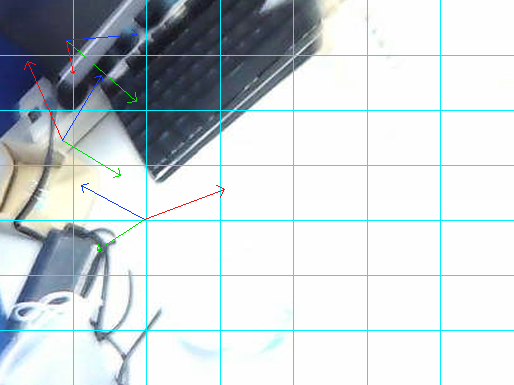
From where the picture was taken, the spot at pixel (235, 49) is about 0.553 meters away.
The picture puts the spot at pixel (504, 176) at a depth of 0.436 meters.
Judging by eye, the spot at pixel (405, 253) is 0.444 meters from the camera.
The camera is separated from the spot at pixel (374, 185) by 0.479 meters.
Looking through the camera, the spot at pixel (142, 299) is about 0.534 meters away.
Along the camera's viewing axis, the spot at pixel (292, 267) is 0.481 meters out.
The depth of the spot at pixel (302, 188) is 0.507 meters.
